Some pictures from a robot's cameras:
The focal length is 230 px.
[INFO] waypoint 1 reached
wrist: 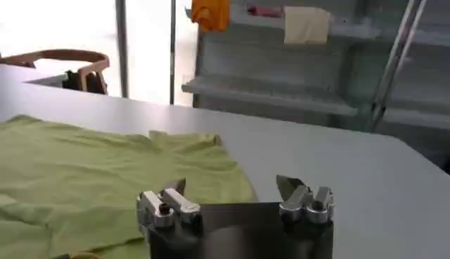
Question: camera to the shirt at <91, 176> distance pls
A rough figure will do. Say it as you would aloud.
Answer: Three hundred forty-eight millimetres

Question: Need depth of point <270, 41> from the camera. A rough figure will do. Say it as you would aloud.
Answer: One thousand four hundred thirty-four millimetres

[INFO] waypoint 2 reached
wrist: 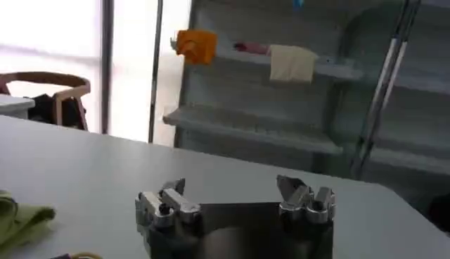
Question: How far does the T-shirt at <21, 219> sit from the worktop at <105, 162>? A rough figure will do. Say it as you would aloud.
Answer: Two hundred twenty-five millimetres

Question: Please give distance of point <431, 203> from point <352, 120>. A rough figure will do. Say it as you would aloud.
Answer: Eight hundred forty millimetres

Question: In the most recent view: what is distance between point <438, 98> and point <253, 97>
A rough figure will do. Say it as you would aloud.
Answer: One thousand seventy-one millimetres

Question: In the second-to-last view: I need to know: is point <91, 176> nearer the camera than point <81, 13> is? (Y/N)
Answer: Y

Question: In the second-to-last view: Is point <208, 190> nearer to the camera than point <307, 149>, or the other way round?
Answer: Point <208, 190>

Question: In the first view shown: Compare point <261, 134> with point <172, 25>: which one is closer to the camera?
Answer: Point <261, 134>

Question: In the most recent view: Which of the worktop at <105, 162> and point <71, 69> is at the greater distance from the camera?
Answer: Point <71, 69>

